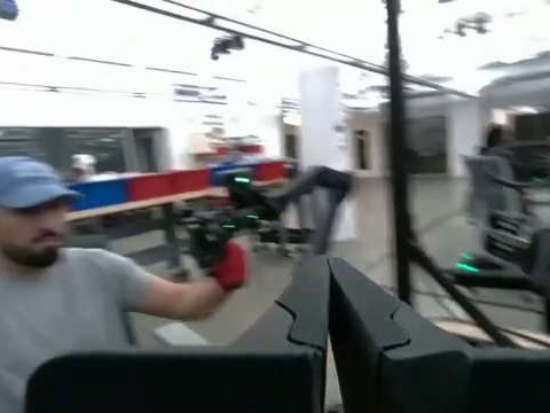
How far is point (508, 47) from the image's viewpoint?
4.668 meters

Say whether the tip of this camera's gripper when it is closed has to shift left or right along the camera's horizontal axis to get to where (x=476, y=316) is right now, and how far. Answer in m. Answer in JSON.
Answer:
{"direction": "right", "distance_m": 0.374}

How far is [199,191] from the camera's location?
12.057ft

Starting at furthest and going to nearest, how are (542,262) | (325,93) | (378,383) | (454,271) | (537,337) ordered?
(325,93), (454,271), (537,337), (542,262), (378,383)

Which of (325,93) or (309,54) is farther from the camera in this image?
(309,54)

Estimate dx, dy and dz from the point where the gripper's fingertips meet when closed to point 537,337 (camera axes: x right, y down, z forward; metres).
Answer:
(0.541, 0.259, 0.645)

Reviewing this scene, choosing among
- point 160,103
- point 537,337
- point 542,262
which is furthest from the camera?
point 160,103

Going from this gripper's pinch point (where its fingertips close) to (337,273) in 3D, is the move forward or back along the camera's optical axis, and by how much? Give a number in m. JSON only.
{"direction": "back", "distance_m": 0.017}

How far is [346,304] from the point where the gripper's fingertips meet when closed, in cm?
3.0

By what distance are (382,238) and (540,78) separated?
9.523ft

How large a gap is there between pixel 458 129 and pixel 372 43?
5.778 feet

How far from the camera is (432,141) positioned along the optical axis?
540.6 cm

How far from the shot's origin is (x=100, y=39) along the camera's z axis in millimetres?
4378

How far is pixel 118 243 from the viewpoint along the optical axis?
3934 mm

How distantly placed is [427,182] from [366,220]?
4.007 feet

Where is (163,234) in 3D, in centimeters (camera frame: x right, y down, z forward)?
(-117.0, 29.5, 396.4)

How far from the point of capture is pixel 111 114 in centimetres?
463.7

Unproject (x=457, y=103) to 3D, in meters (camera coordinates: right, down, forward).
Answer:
(2.599, -1.459, 5.152)

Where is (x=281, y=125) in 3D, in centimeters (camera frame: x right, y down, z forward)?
(9.4, -113.6, 524.0)

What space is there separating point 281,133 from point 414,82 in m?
2.020

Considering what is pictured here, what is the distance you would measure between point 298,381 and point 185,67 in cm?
521.0

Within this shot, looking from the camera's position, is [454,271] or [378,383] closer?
[378,383]

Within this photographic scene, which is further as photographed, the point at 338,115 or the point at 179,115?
the point at 179,115

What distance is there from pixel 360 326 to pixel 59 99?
5.155m

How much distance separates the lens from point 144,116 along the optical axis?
4778mm

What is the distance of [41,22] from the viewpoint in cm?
405.7

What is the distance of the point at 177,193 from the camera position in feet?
11.691
